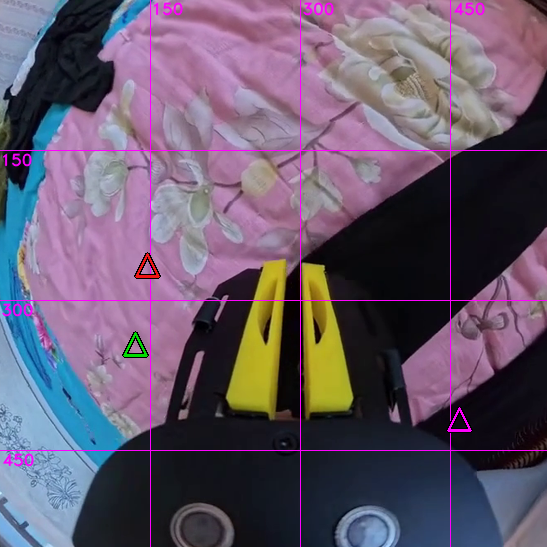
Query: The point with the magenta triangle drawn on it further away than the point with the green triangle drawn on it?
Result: No
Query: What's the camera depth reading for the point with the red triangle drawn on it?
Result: Roughly 0.277 meters
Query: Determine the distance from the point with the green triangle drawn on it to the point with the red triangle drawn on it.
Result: Roughly 0.133 meters
